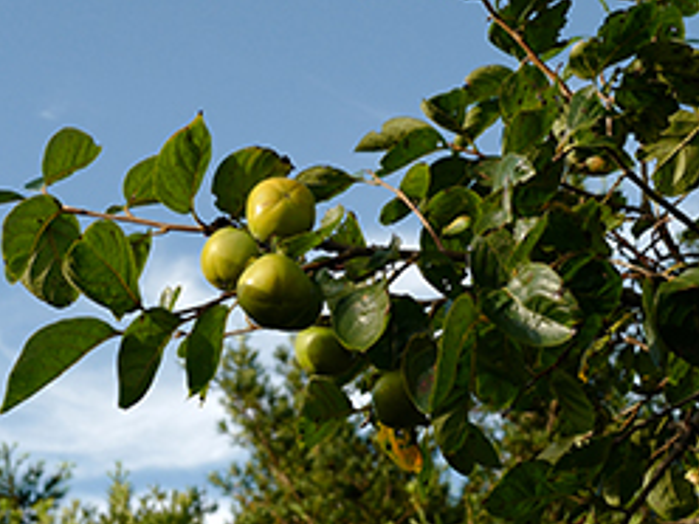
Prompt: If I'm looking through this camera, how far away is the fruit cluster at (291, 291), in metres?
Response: Approximately 1.004 m

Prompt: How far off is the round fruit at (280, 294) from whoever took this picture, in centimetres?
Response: Approximately 100.2 cm

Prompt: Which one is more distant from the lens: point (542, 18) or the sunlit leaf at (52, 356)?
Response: Point (542, 18)

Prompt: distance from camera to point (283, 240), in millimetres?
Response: Approximately 1040 mm

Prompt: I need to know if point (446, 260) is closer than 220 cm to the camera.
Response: Yes

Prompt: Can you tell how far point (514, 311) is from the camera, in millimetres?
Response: Approximately 995 mm

